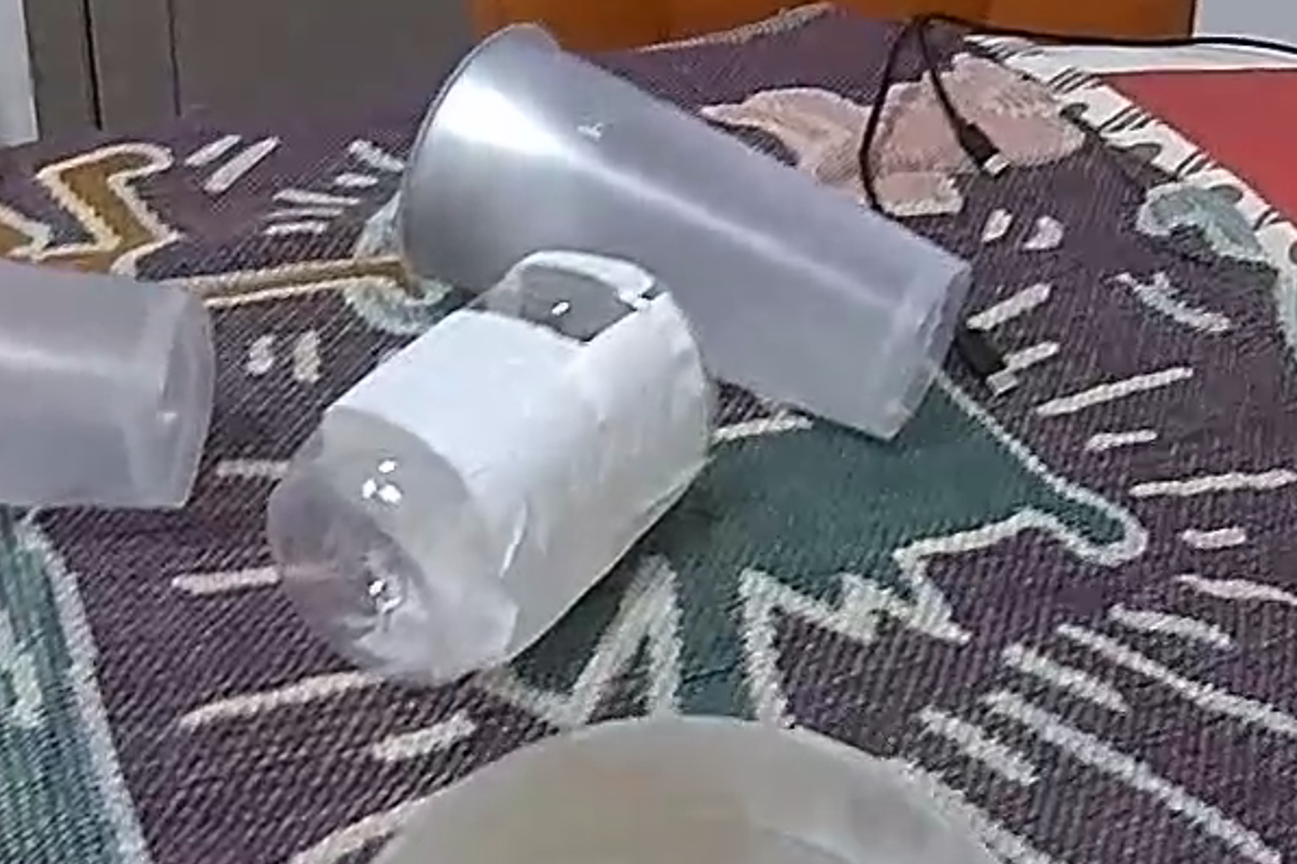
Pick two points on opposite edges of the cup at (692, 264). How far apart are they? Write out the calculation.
Actual size ≈ 15.0 cm
Edge pixels: (427, 122), (923, 389)
Size in the image = √((923 - 427)² + (389 - 122)²) = 563 px
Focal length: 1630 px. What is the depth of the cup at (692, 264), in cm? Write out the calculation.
Depth = focal length × actual size / size in the image = 1630 × 15.0 / 563 = 43.4 cm
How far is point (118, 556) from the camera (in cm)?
37.3
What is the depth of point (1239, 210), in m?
0.523
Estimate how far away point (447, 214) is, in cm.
42.5
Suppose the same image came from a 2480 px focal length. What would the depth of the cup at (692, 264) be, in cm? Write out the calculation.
Depth = focal length × actual size / size in the image = 2480 × 15.0 / 563 = 66.1 cm
